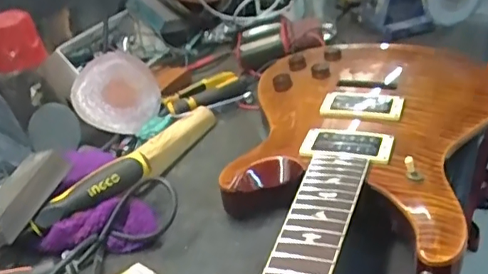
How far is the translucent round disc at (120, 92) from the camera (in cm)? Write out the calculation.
Edge pixels: (69, 94), (161, 93)
Real span ≈ 12.0 cm
Span in pixels = sqrt((161 - 69)^2 + (94 - 93)^2) = 92 px
Focal length ≈ 540 px
Distance from the camera = focal length * real span / span in pixels = 540 * 12.0 / 92 = 70.4 cm
